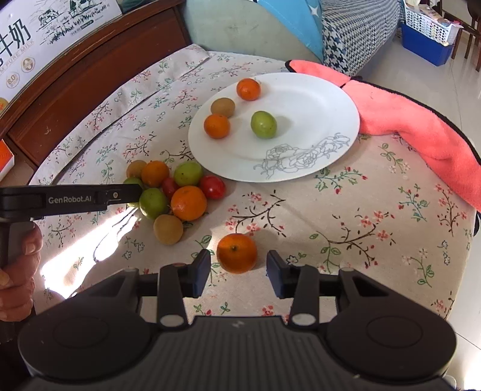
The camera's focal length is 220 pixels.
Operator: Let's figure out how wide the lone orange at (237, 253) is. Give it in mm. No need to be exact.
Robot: 28
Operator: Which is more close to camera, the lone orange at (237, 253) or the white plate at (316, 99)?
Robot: lone orange
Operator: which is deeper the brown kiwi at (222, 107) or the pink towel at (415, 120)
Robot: brown kiwi
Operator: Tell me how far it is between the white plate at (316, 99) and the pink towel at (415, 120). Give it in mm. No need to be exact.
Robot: 130
